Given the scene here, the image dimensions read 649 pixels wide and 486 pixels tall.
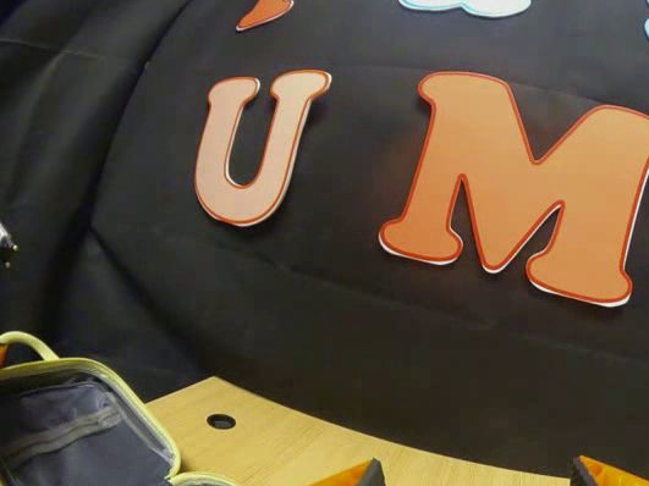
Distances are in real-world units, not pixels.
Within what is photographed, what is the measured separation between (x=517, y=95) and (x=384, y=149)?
0.21 metres

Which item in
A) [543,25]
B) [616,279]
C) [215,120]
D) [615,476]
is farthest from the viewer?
[215,120]

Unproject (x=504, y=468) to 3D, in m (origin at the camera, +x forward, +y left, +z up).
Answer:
(0.514, -0.277, -0.443)

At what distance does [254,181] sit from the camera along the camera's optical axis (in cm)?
65.6

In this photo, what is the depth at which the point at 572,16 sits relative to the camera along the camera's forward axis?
421 mm

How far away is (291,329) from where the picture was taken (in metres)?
0.65

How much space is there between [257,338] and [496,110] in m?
0.58

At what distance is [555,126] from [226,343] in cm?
70.2

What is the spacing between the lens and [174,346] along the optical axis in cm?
82.6

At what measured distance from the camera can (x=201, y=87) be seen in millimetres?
755

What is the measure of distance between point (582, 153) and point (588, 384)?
379 millimetres

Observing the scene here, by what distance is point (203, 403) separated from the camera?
0.70 meters

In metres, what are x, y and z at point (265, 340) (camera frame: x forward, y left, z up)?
(0.686, 0.114, -0.190)

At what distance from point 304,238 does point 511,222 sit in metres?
0.31

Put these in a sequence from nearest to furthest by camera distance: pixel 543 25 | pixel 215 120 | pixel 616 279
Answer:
pixel 616 279, pixel 543 25, pixel 215 120

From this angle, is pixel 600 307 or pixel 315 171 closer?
pixel 600 307

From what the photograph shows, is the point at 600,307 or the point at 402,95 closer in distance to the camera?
the point at 600,307

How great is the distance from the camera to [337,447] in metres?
0.59

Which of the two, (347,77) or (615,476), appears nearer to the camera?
(615,476)

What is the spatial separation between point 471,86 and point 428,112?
0.08m

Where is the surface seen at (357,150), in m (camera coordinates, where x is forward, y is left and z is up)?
(0.569, -0.041, 0.154)

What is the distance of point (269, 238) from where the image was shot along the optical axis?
65.2 centimetres

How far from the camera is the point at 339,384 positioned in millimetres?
629
